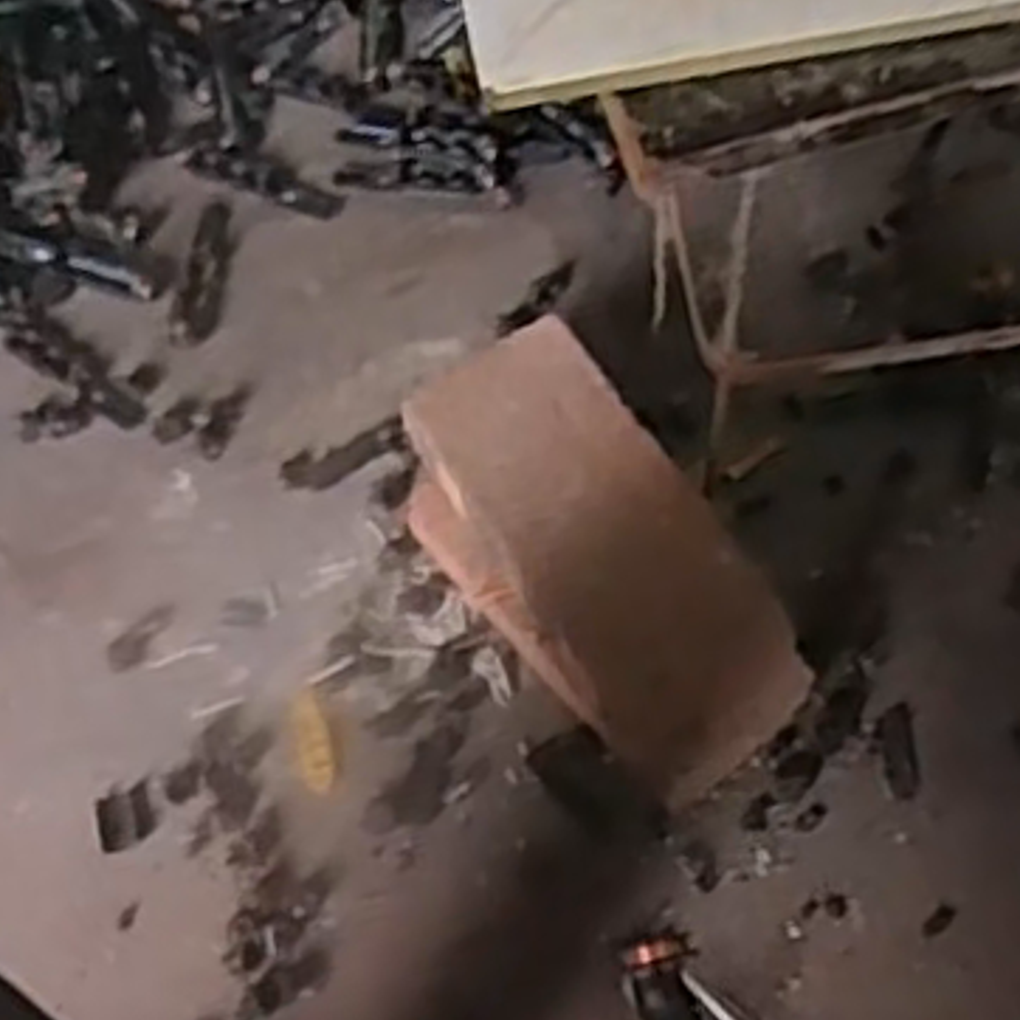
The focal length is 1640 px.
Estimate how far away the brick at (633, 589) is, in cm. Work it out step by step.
Edges: (438, 373), (749, 760)
Physical size ≈ 26.4 cm
Size in pixels = √((749 - 438)² + (760 - 373)²) = 496 px
Depth = focal length · physical size / size in pixels = 1640 · 26.4 / 496 = 87.3 cm
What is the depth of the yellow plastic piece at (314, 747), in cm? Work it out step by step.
Edges: (309, 686), (324, 794)
Physical size ≈ 5.9 cm
Size in pixels = √((324 - 309)² + (794 - 686)²) = 109 px
Depth = focal length · physical size / size in pixels = 1640 · 5.9 / 109 = 88.8 cm
